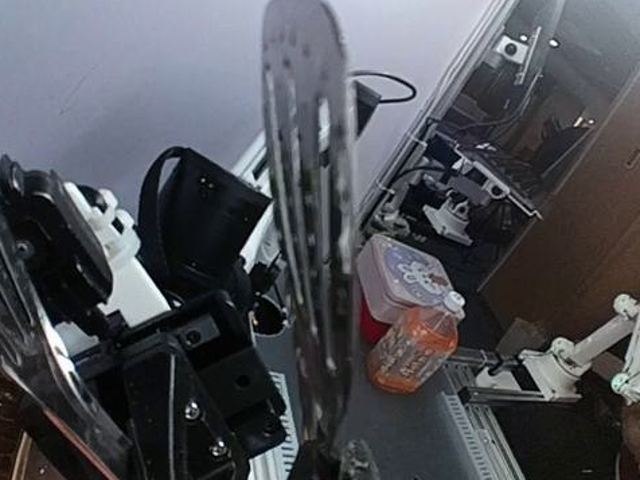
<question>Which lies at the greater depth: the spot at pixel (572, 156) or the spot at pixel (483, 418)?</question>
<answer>spot at pixel (572, 156)</answer>
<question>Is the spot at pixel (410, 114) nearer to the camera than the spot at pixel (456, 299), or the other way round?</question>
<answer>spot at pixel (456, 299)</answer>
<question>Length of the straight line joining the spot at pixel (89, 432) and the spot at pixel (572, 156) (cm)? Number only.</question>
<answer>324.8</answer>
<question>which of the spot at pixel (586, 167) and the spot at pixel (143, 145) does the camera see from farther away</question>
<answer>spot at pixel (586, 167)</answer>
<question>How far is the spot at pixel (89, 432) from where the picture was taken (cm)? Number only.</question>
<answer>10.4</answer>
